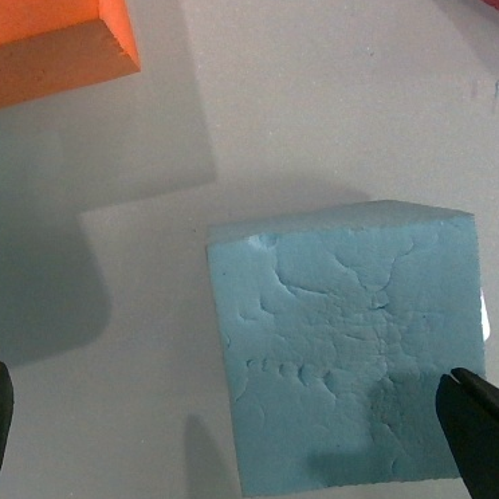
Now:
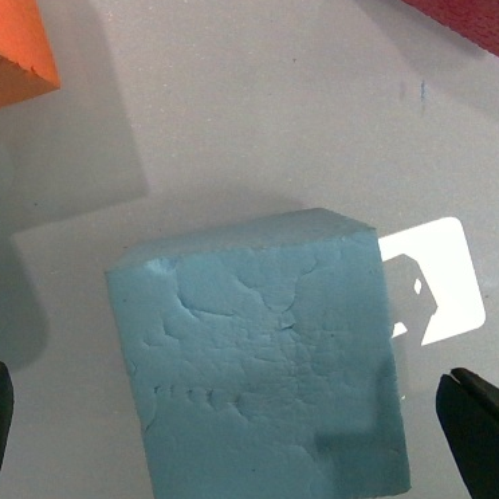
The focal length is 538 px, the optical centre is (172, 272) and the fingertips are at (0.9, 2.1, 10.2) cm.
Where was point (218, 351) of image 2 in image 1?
[312, 328]
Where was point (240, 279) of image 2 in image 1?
[338, 258]
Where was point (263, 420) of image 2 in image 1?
[351, 397]
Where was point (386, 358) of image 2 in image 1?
[476, 341]
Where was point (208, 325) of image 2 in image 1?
[304, 301]
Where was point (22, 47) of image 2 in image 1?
[120, 26]
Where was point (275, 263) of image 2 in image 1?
[373, 244]
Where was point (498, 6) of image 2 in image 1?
out of view
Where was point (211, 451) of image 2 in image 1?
[297, 425]
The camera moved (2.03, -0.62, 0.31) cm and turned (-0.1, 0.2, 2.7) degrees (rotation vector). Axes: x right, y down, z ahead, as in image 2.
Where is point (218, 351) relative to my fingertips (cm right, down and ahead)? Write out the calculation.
Same point in image 1: (312, 328)
Lens distortion: small
Corrected for the turn = (312, 328) rotated by (0.1, -0.2, -2.7) degrees = (312, 320)
Disparity in x = 312 - 218 = 94 px
Pixels from centre = 312 - 172 = 140 px
Depth = (focal length * move right - pixels from centre * move ahead) / disparity = (538 * 2.03 - 140 * 0.31) / 94 = (1092.14 - 43.4) / 94 = 1048.74 / 94 = 11.2 cm
Right of the camera = (x - centre x) * depth / focal length = (218 - 172) * 11.2 / 538 = 1.0 cm
Down from the camera = (y - centre y) * depth / focal length = (351 - 272) * 11.2 / 538 = 1.6 cm
From the fingertips = (right, down, depth) - fingertips = (1.0, 1.6, 11.2) - (0.9, 2.1, 10.2) = (0.1, -0.5, 1.0) cm
Would the fingertips close on that exact spot? maybe
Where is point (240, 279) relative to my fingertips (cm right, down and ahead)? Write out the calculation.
Same point in image 1: (338, 258)
Lens distortion: small
Corrected for the turn = (338, 258) rotated by (0.1, -0.2, -2.7) degrees = (335, 249)
Disparity in x = 335 - 240 = 95 px
Pixels from centre = 335 - 172 = 163 px
Depth = (focal length * move right - pixels from centre * move ahead) / disparity = (538 * 2.03 - 163 * 0.31) / 95 = (1092.14 - 50.53) / 95 = 1041.61 / 95 = 11.0 cm
Right of the camera = (x - centre x) * depth / focal length = (240 - 172) * 11.0 / 538 = 1.4 cm
Down from the camera = (y - centre y) * depth / focal length = (279 - 272) * 11.0 / 538 = 0.1 cm
From the fingertips = (right, down, depth) - fingertips = (1.4, 0.1, 11.0) - (0.9, 2.1, 10.2) = (0.5, -2.0, 0.8) cm
Would the fingertips close on that exact spot? no
